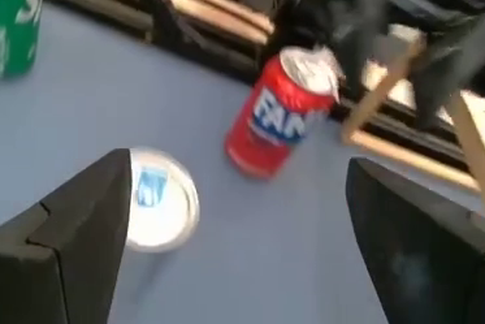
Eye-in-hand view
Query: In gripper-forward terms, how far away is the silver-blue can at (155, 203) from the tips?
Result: roughly 75 millimeters
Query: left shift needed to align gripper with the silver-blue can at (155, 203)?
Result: yes
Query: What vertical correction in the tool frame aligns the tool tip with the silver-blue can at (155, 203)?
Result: 60 millimeters down
